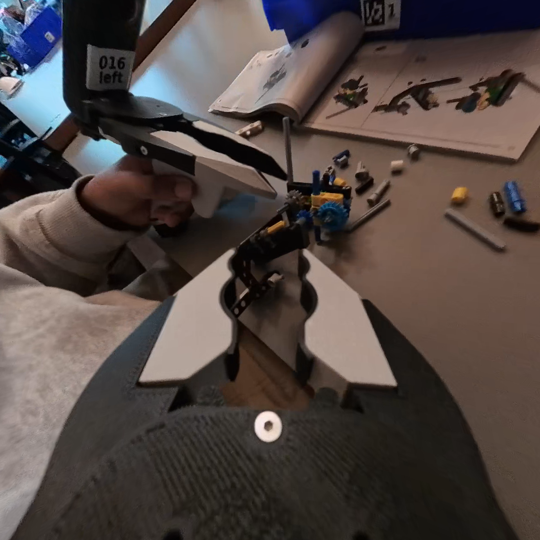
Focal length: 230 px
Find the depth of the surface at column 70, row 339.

about 0.160 metres

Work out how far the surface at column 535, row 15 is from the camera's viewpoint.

about 0.176 metres

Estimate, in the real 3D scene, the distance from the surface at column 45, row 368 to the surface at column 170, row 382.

about 0.137 metres

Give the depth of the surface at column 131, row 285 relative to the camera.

about 0.285 metres

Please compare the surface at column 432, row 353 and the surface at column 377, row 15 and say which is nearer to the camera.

the surface at column 432, row 353

